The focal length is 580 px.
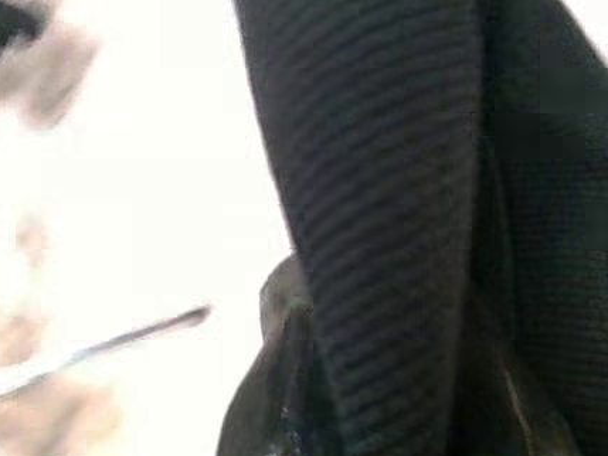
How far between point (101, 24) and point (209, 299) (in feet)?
1.64

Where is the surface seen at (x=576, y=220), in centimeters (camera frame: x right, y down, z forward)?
(4.1, -0.1, 8.6)

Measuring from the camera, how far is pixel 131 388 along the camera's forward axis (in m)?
0.93

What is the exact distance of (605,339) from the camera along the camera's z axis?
82mm

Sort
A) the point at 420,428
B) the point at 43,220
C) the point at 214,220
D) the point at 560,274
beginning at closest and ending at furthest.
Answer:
the point at 420,428 → the point at 560,274 → the point at 214,220 → the point at 43,220

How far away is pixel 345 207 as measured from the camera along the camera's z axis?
5.7 cm

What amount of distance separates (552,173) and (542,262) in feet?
0.05

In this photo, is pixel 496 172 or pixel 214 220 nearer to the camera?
pixel 496 172

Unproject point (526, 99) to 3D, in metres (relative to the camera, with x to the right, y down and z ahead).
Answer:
(0.036, -0.021, 0.092)

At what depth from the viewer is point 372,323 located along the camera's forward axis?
0.06 meters

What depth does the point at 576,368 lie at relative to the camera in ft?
0.27

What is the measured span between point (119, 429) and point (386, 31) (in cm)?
99.7

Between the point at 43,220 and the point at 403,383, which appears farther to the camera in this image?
the point at 43,220

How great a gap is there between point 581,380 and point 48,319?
1.06m

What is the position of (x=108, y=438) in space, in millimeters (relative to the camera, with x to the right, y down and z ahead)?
(-320, 345, 949)

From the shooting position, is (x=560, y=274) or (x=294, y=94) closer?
(x=294, y=94)

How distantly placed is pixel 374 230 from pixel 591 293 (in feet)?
0.15

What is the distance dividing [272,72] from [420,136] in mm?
18

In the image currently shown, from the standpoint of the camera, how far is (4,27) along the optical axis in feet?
3.00

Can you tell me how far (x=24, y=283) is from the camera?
40.90 inches

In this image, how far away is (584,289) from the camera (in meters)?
0.08

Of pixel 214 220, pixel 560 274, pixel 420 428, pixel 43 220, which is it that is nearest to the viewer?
pixel 420 428

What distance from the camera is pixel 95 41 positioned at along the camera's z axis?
0.97 meters
